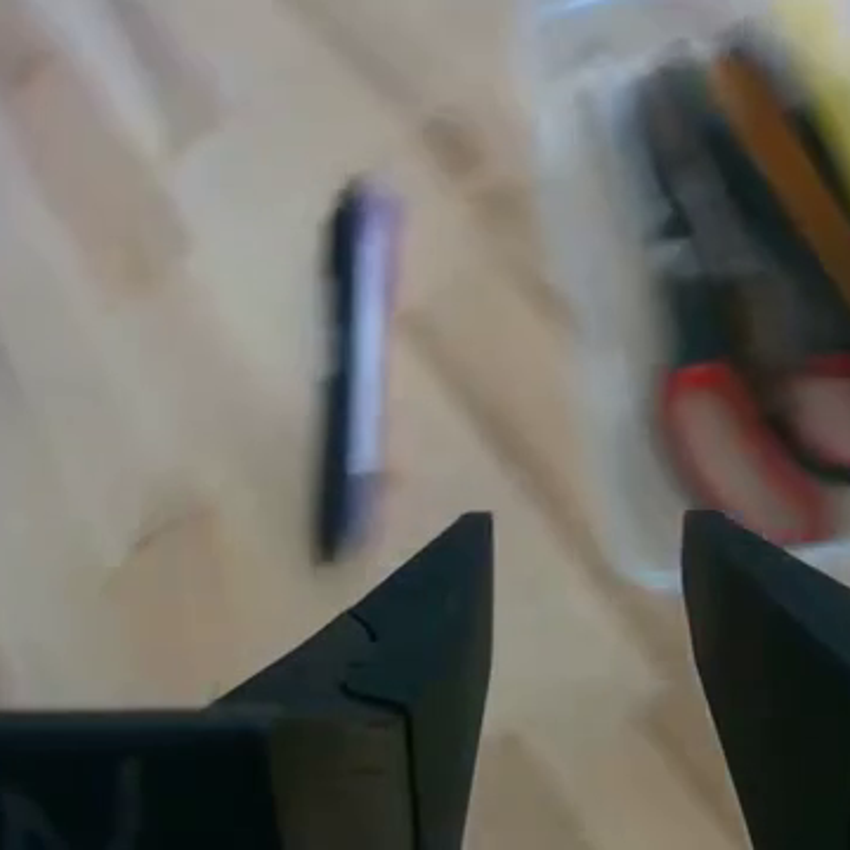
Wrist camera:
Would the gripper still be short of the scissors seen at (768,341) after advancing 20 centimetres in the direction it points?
no
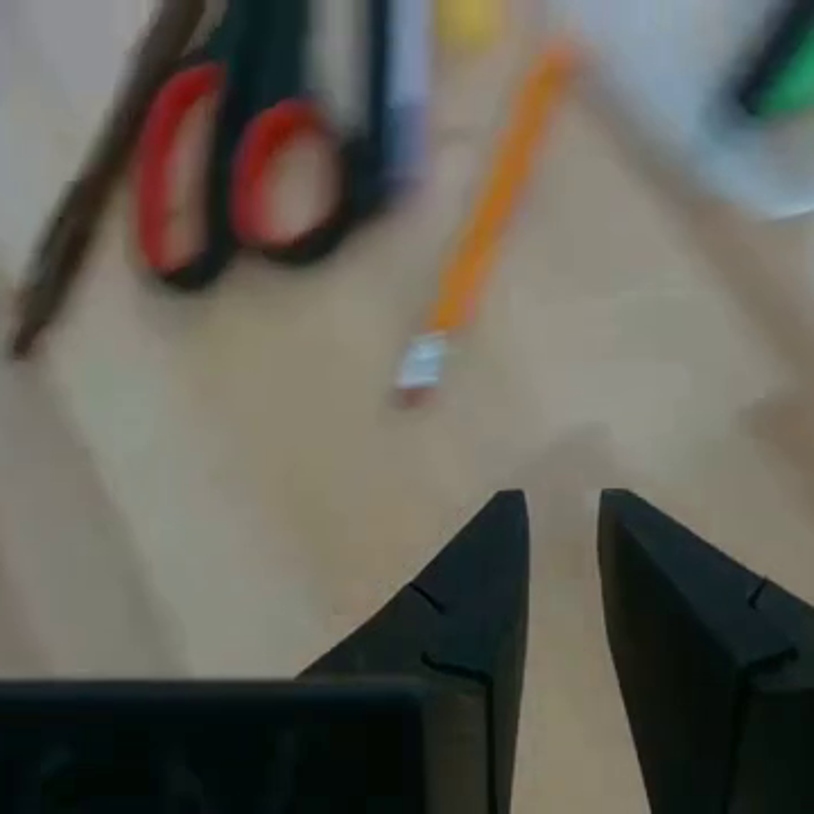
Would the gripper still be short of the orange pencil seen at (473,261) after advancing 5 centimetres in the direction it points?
yes
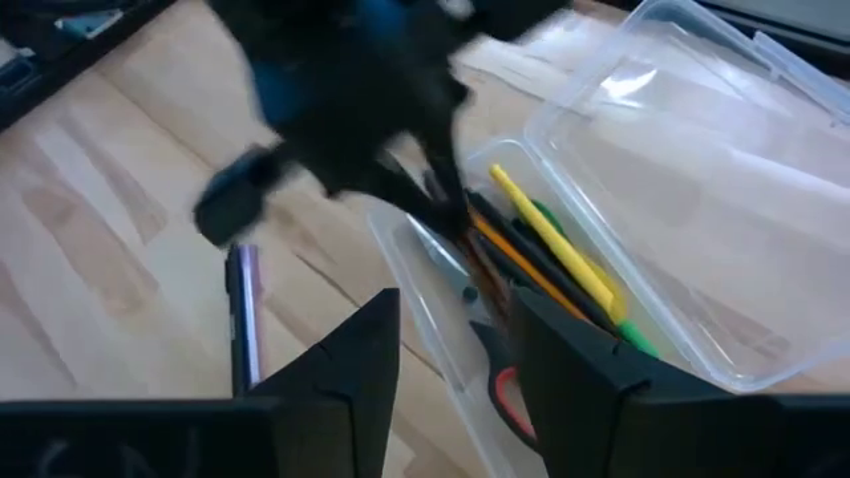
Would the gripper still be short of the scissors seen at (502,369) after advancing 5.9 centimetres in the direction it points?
yes
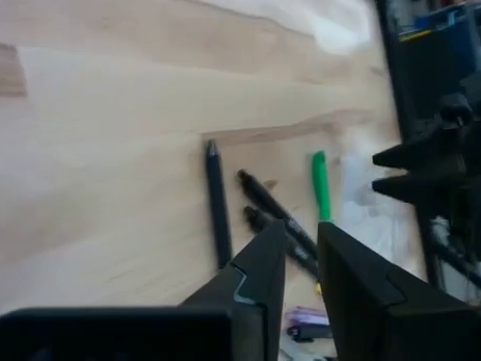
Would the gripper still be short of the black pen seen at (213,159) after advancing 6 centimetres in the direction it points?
yes
